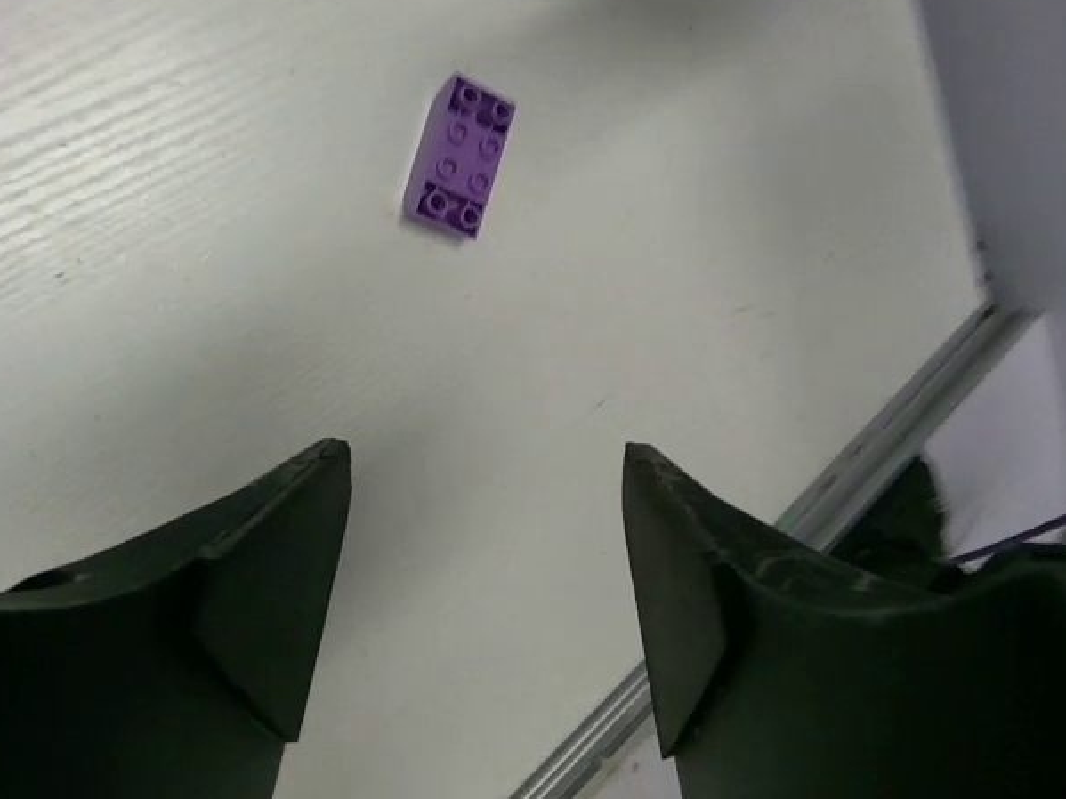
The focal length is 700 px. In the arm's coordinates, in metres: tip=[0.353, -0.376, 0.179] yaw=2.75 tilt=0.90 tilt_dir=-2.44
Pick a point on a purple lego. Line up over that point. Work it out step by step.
Purple lego: pixel (472, 118)
Spot straight below the gripper: (297, 378)
Error right in the picture ≈ 0.075 m
Error up in the picture ≈ 0.112 m
Picture right, in the arm's axes = (cos(yaw), sin(yaw)) = (cos(2.75), sin(2.75)) = (-0.924, 0.382)
Picture up, in the arm's axes = (-sin(yaw), cos(yaw)) = (-0.382, -0.924)
Move = error right × picture right + error up × picture up = 0.075 × (-0.924, 0.382) + 0.112 × (-0.382, -0.924) = (-0.112, -0.075) m
New position = tip + move = (0.353, -0.376) + (-0.112, -0.075) = (0.241, -0.451) m
Distance to move = √((-0.112)² + (-0.075)²) = 0.135 m
Lined up already (within 0.02 m)? 0.135 ≥ 0.02, so no
